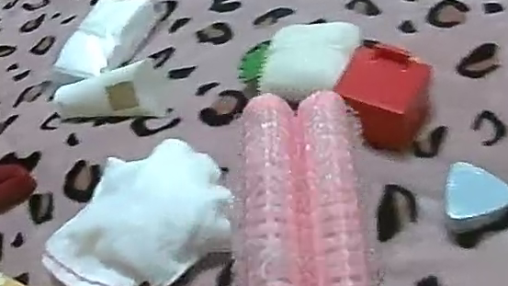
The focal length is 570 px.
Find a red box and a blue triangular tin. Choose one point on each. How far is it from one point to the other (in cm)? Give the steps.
Red box: at (386, 94), depth ~ 34.7 cm
Blue triangular tin: at (478, 195), depth ~ 32.0 cm
Offset across the image ~ 8.0 cm
Depth offset = 34.7 - 32.0 = 2.7 cm
Distance = sqrt(offset across the image**2 + depth offset**2) = sqrt(8.0**2 + 2.7**2) = 8.4 cm
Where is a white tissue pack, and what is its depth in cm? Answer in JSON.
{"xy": [106, 29], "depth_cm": 47.4}
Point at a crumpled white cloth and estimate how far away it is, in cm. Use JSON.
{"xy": [142, 232], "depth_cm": 31.9}
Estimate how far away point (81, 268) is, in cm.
32.8
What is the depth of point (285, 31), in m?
0.407
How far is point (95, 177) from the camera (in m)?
0.388
